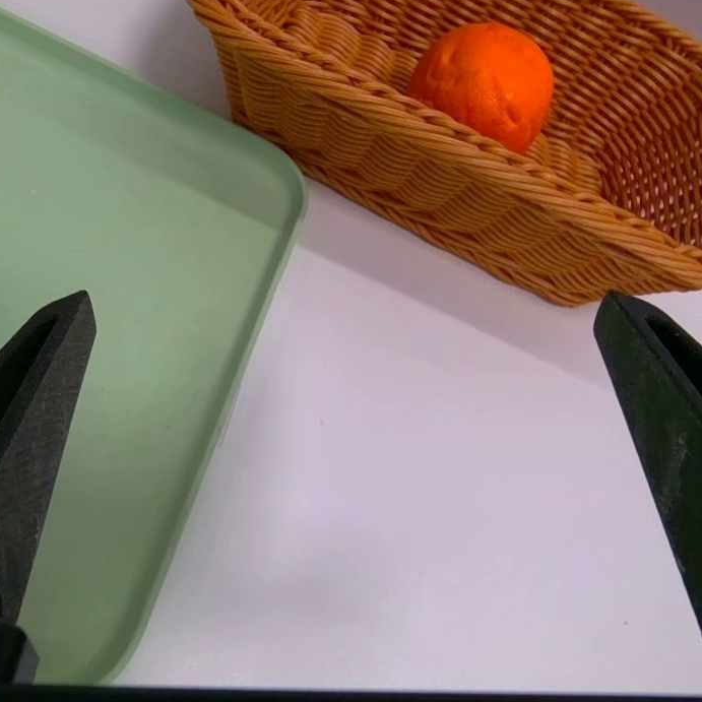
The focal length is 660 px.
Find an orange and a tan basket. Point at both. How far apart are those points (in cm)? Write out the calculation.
Orange: at (481, 78), depth ≈ 31.2 cm
Tan basket: at (553, 241), depth ≈ 31.3 cm
Difference across the image ≈ 8.4 cm
Depth difference = 31.3 - 31.2 = 0.1 cm
Distance = √(difference across the image² + depth difference²) = √(8.4² + 0.1²) = 8.4 cm
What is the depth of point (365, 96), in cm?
26.1
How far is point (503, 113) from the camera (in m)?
0.31
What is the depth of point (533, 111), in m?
0.32
